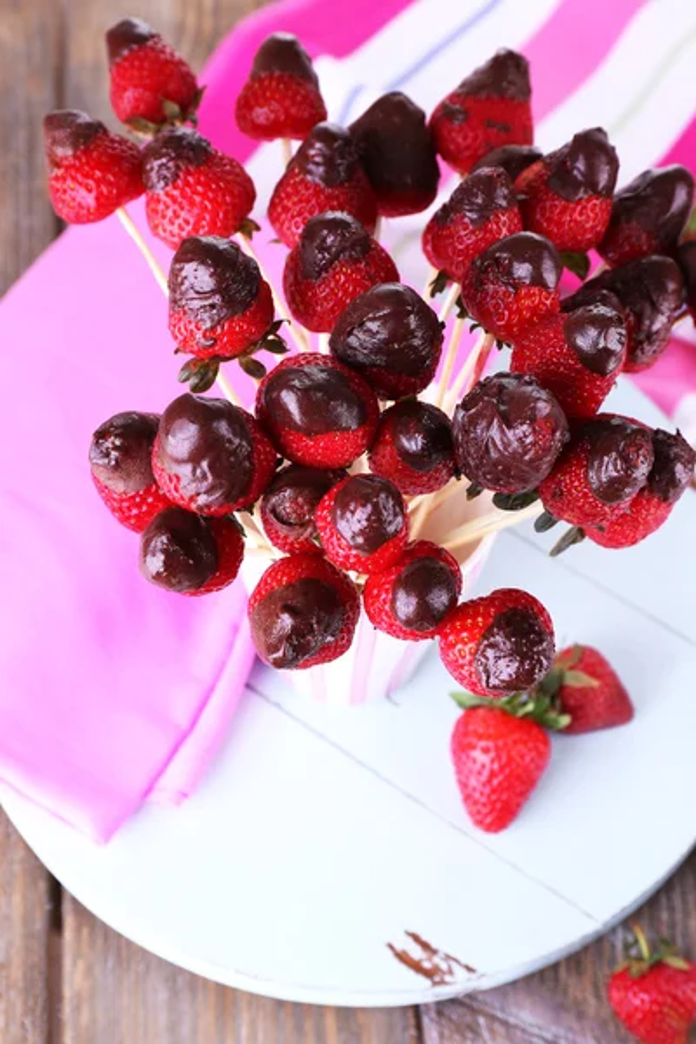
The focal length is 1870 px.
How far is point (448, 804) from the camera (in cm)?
60.9
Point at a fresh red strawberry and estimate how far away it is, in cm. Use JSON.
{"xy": [484, 112], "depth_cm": 54.2}
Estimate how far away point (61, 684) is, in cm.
60.2
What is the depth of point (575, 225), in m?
0.522
